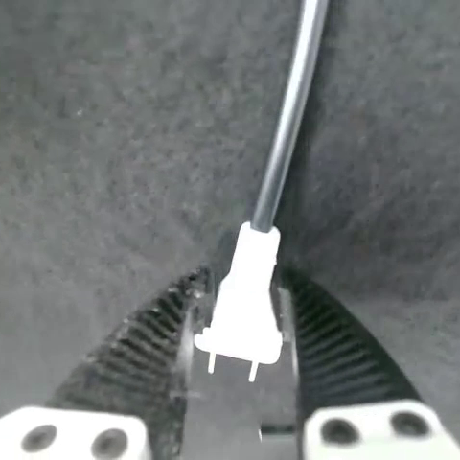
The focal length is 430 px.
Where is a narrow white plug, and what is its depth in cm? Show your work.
Position in the image: (243, 331)
Edges: (235, 357), (259, 232)
Span in the image = √((259 − 235)² + (357 − 232)²) = 127 px
Real span ≈ 3.7 cm
Distance from the camera = focal length × real span / span in the image = 430 × 3.7 / 127 = 12.5 cm
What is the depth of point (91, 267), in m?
0.146
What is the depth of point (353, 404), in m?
0.084
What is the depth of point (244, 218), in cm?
12.5
